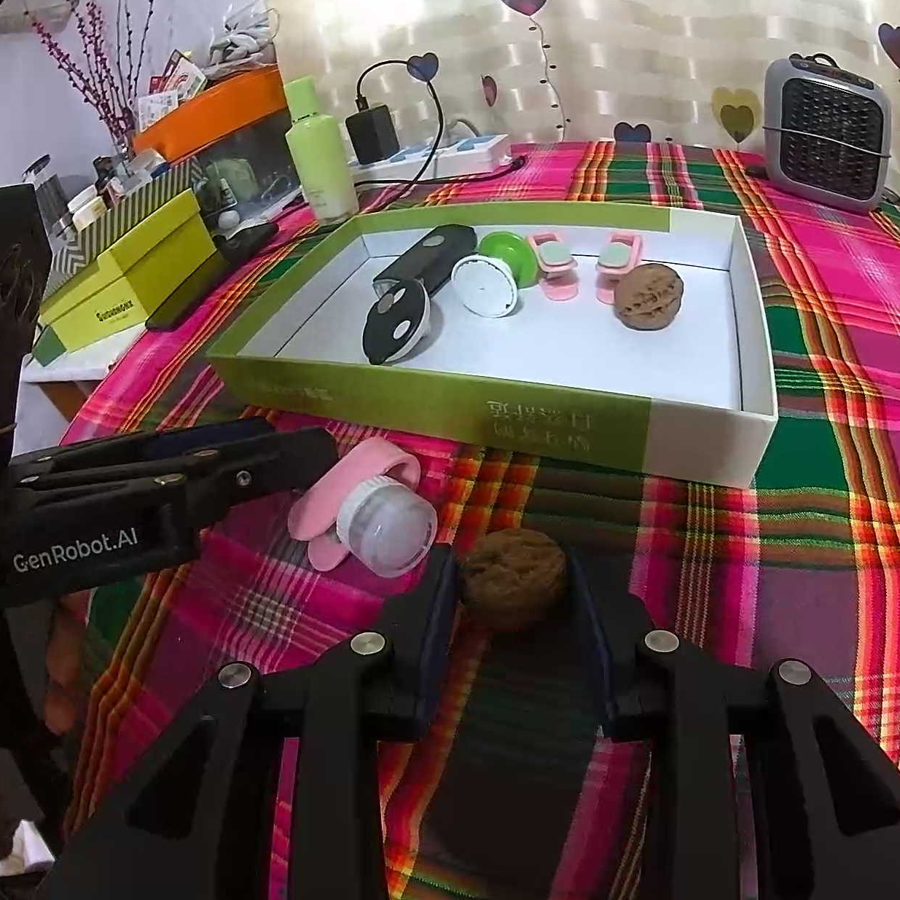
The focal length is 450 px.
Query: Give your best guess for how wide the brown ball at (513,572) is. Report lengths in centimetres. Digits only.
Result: 2.6
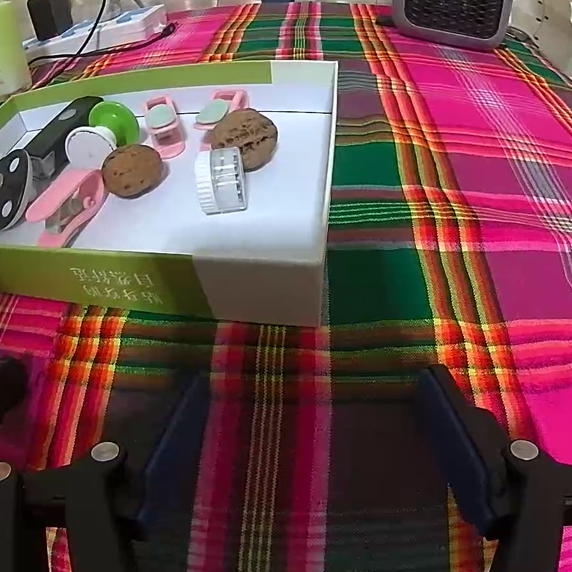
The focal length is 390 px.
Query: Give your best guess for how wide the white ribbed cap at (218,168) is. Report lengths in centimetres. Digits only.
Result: 1.9
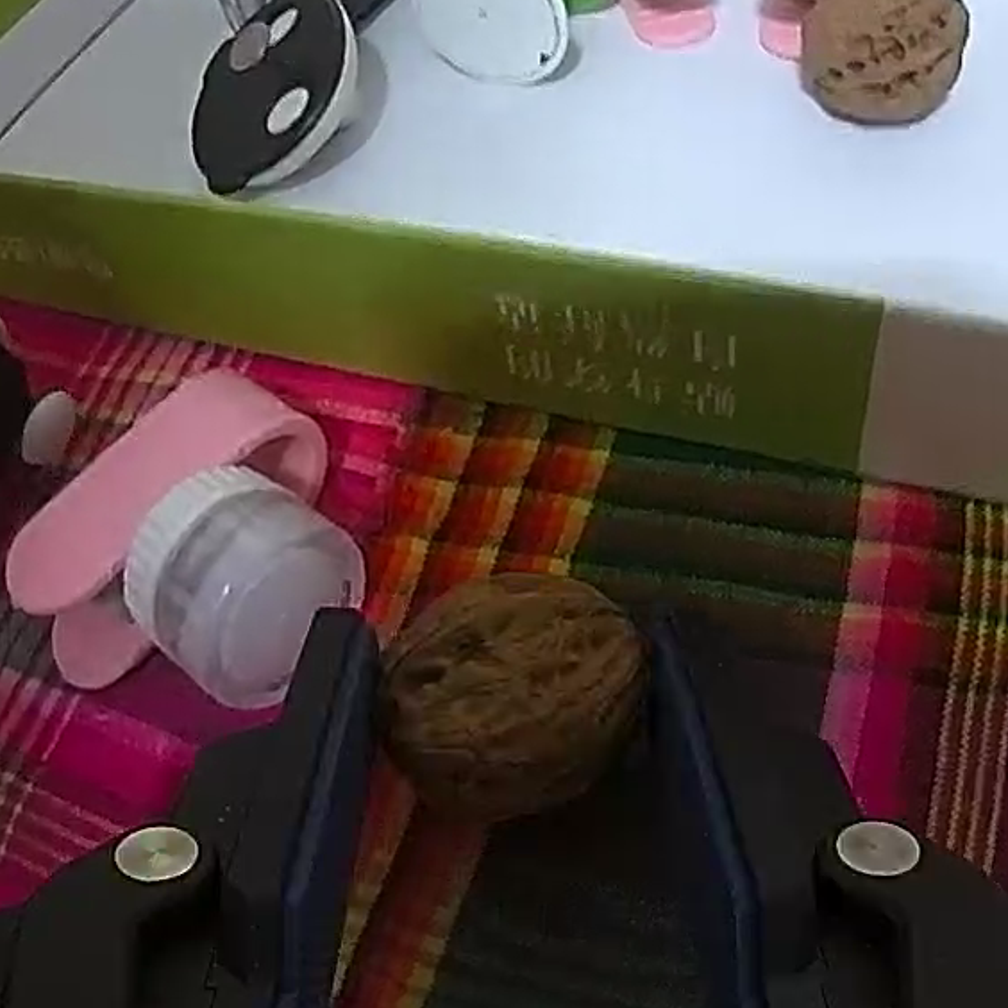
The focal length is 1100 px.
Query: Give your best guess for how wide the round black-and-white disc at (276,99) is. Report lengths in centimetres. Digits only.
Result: 4.2
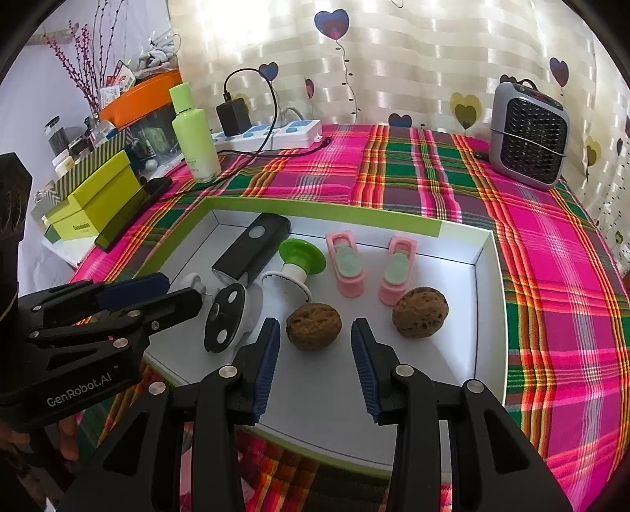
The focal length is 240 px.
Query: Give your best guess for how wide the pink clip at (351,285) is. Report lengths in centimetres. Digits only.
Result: 1.6
